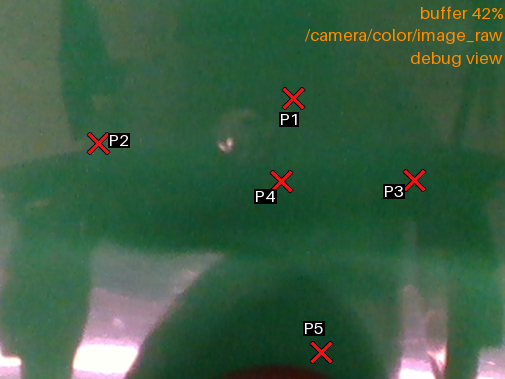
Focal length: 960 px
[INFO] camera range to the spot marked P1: 15.3 cm
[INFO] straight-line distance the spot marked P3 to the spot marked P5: 3.4 cm
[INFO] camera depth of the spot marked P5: 16.4 cm
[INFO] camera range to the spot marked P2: 15.5 cm
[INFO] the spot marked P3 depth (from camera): 15.6 cm
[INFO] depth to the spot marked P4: 15.7 cm
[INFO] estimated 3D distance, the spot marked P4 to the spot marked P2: 3.0 cm
